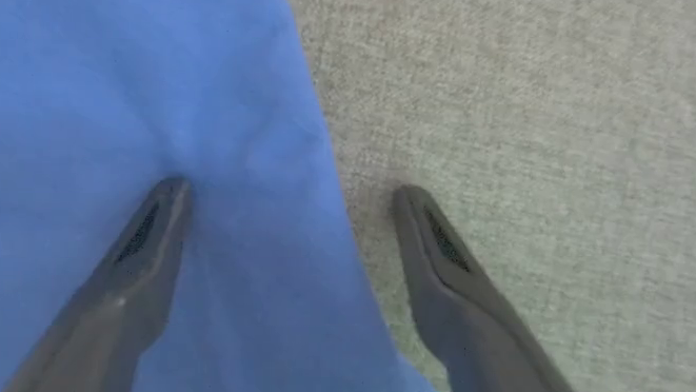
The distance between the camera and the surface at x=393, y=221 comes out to 10.4 cm.
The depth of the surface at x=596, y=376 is 11.8 cm.
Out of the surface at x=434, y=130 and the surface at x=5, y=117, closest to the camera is the surface at x=5, y=117.
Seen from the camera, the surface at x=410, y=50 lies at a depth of 10.1 cm.
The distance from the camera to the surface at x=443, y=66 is 10.3 cm.
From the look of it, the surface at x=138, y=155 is 9.1 cm from the camera.
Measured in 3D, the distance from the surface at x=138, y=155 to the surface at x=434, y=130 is 5.6 cm.
